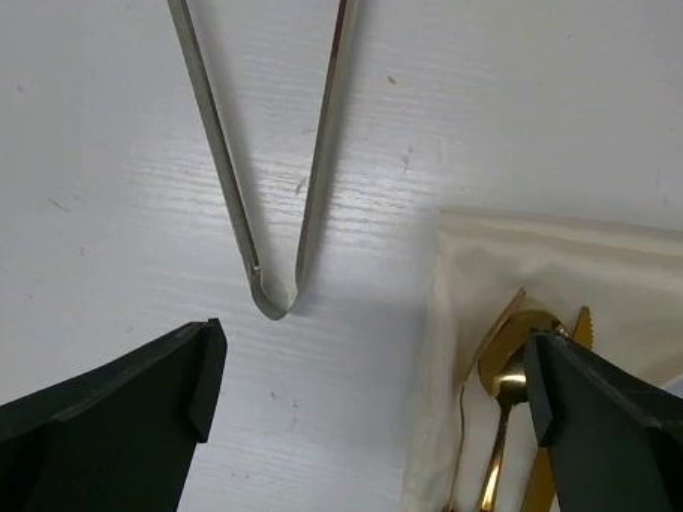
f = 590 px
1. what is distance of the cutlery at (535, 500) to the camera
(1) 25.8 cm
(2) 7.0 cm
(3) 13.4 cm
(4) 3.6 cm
(1)
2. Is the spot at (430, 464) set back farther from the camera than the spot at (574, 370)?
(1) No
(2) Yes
(2)
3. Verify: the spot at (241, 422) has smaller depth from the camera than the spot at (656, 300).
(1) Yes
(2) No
(2)
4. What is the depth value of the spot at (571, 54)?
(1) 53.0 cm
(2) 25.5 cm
(2)
